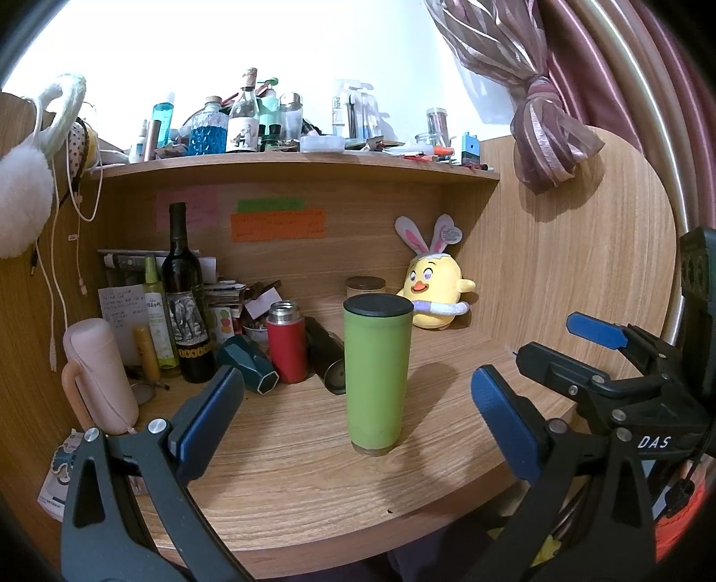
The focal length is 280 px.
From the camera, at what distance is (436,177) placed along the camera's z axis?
523 mm

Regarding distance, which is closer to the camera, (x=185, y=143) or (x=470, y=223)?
(x=185, y=143)

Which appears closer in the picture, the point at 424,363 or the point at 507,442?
the point at 507,442

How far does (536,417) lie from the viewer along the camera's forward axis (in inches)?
2.68

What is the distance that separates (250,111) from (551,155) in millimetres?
466

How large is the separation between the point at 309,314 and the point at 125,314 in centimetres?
42.3

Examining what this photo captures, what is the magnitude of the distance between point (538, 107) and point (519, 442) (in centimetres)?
46.1

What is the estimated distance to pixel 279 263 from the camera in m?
0.602

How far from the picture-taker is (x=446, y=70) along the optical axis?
2.000 feet

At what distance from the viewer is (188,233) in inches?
19.98

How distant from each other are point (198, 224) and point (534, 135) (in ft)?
2.144

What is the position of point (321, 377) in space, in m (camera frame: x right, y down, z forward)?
(-0.055, 0.130, 0.397)

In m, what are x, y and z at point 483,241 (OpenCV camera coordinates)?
(0.288, -0.114, 0.580)

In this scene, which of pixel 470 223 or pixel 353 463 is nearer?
pixel 353 463

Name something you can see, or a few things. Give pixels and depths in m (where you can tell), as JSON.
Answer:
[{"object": "crowded shelf", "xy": [296, 159], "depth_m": 0.354}, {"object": "wooden desk", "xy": [287, 475], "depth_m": 0.244}, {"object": "pink case", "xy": [99, 370]}, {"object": "red flask", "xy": [287, 343], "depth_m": 0.405}, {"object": "wine bottle", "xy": [184, 305], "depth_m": 0.360}, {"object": "tall green cup", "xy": [377, 376], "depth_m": 0.246}]

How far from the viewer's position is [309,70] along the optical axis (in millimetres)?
509

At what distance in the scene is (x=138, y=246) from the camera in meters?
0.465

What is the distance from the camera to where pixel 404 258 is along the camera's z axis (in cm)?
71.7
